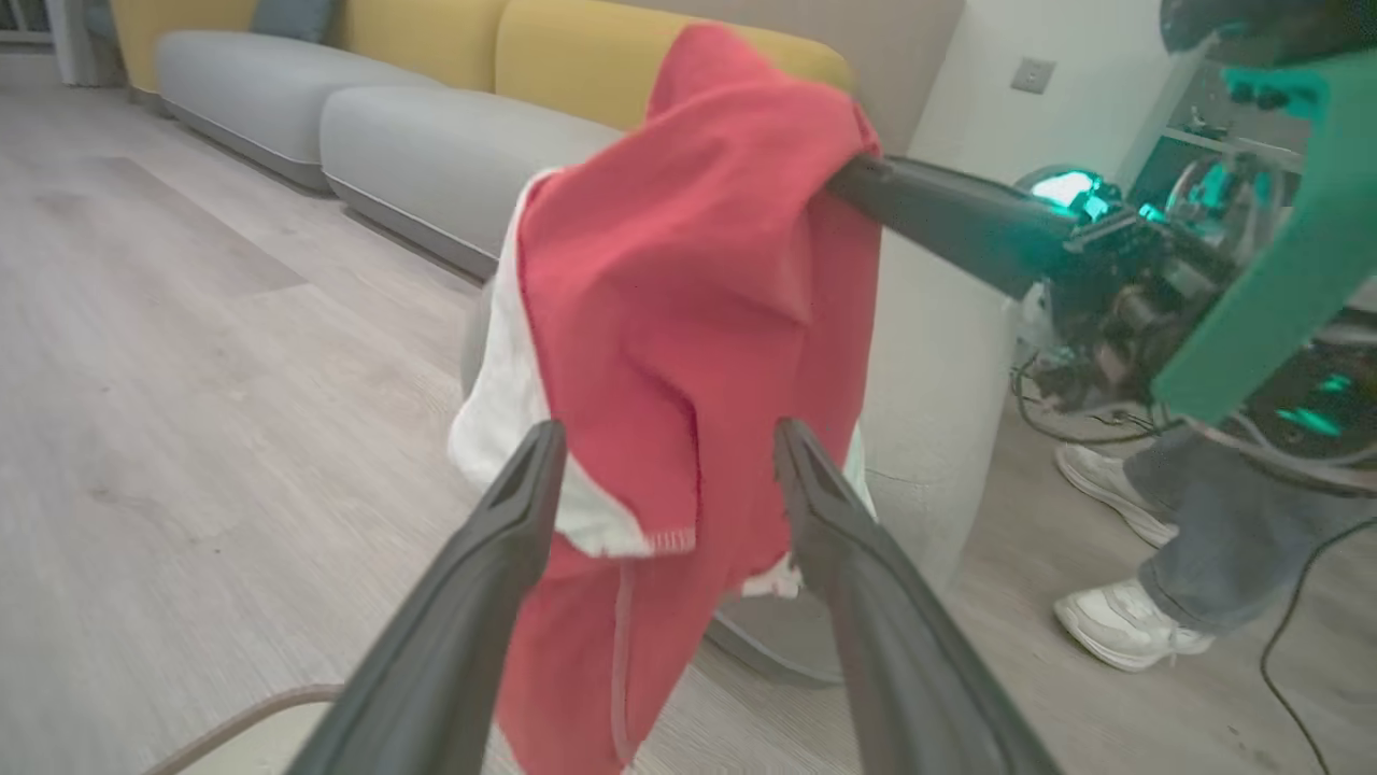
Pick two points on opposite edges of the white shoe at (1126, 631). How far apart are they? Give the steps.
Real size: about 10.7 cm
Edges: (1104, 661), (1151, 600)
Size in the image = sqrt((1151 - 1104)^2 + (661 - 600)^2) = 77 px
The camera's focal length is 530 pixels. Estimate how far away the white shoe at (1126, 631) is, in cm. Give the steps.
Distance from the camera = focal length * real size / size in the image = 530 * 10.7 / 77 = 73.6 cm
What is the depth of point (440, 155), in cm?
121.4
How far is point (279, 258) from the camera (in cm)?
126.3
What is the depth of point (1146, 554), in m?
0.909
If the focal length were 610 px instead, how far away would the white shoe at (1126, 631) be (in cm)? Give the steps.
Distance from the camera = focal length * real size / size in the image = 610 * 10.7 / 77 = 84.8 cm
